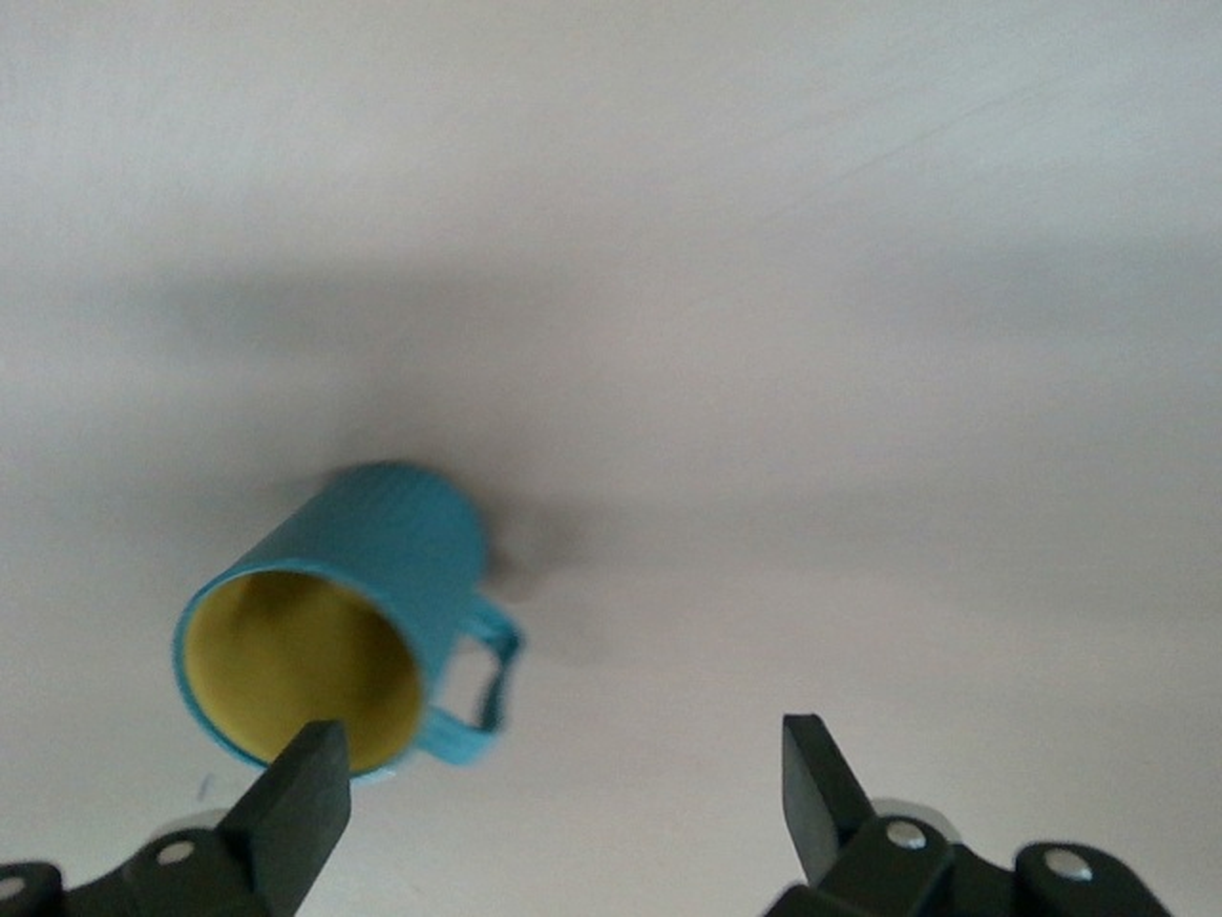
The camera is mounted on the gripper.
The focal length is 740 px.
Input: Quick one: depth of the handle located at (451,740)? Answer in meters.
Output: 0.275 m
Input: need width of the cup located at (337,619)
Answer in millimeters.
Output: 108 mm
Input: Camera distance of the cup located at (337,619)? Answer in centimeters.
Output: 27.6 cm
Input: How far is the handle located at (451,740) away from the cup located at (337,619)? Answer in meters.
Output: 0.062 m
